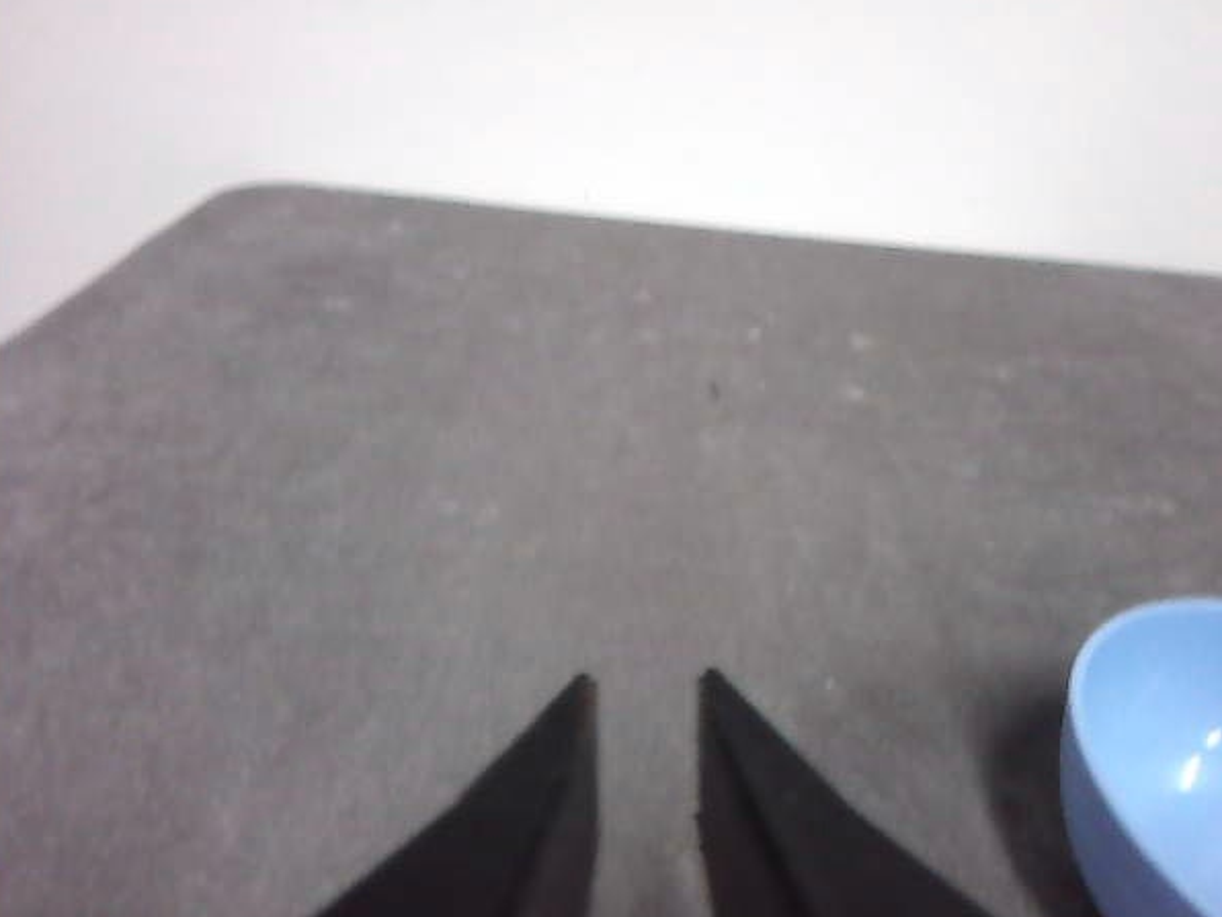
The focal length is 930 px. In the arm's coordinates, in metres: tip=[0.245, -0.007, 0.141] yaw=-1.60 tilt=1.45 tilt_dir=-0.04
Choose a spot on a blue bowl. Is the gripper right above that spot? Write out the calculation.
Blue bowl: at (1200, 774)
Going straight down, the gripper lands: below the picture
Error right in the picture ≈ 0.168 m
Error up in the picture ≈ 0.105 m
Picture right, in the arm's axes = (cos(yaw), sin(yaw)) = (cos(-1.60), sin(-1.60)) = (-0.029, -1.000)
Picture up, in the arm's axes = (-sin(yaw), cos(yaw)) = (1.000, -0.029)
Move = error right · picture right + error up · picture up = 0.168 · (-0.029, -1.000) + 0.105 · (1.000, -0.029) = (0.100, -0.171) m
Goal = tip + move = (0.245, -0.007) + (0.100, -0.171) = (0.345, -0.178) m
Distance to move = √(0.100² + (-0.171)²) = 0.198 m
Lined up (within 0.02 m)? 0.198 ≥ 0.02, so no
